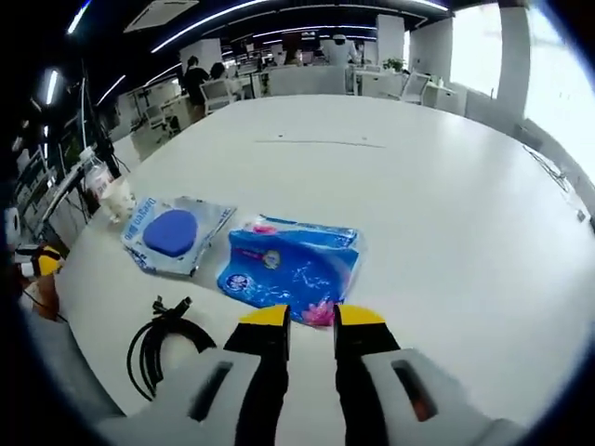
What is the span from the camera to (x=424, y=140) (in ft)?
1.330

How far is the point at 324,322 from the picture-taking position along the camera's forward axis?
15.0 cm

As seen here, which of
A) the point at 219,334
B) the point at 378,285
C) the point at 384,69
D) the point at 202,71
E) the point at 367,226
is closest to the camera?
the point at 219,334

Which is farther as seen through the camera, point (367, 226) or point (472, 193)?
point (472, 193)

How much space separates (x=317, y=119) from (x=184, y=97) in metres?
3.919

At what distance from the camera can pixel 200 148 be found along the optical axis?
18.05 inches

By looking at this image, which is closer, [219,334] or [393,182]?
[219,334]

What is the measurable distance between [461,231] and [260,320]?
0.263 metres

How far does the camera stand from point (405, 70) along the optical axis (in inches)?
90.09

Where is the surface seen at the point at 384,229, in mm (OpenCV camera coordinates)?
(94, 15, 221)

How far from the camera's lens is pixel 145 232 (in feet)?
0.749

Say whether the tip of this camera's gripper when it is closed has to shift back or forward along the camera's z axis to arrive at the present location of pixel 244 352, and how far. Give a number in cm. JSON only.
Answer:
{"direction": "back", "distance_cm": 6.7}

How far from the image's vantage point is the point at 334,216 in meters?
0.241

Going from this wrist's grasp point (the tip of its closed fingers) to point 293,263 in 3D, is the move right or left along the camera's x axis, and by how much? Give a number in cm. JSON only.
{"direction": "left", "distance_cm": 2.3}

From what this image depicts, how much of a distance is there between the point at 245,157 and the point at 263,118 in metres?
0.288

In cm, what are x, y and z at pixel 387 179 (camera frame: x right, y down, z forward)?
(13.0, -6.0, 29.1)

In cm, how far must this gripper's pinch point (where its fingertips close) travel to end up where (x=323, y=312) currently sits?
3.7

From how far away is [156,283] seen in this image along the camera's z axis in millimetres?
181

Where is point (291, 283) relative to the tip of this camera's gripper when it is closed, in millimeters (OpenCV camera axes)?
(-24, 6, 47)

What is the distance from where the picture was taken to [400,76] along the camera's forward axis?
6.808 feet

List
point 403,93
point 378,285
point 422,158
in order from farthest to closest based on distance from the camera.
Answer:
1. point 403,93
2. point 422,158
3. point 378,285

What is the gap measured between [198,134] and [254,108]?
28.0cm

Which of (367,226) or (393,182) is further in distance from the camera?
(393,182)

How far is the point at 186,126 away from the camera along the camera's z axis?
328.6 cm

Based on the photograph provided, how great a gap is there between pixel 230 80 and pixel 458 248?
2.965m

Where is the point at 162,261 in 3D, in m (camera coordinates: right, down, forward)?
(-0.184, 0.057, 0.199)

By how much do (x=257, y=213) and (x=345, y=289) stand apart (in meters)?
0.153
